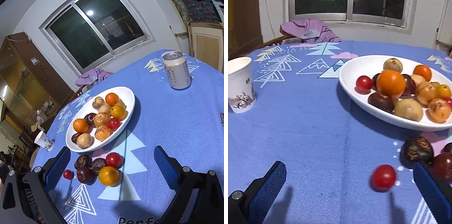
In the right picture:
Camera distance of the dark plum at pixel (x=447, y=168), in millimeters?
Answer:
129 millimeters, roughly.
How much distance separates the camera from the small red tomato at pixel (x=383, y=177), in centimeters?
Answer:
I'd estimate 13.5 centimeters.
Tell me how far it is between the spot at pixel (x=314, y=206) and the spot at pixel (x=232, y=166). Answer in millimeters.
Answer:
About 120 millimeters.
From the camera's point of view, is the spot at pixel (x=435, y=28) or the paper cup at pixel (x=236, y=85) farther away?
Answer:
The spot at pixel (x=435, y=28).
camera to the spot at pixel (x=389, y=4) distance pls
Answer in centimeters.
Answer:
116.4 centimeters, roughly.
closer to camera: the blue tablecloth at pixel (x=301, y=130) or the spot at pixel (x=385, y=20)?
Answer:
The closer one is the blue tablecloth at pixel (x=301, y=130).
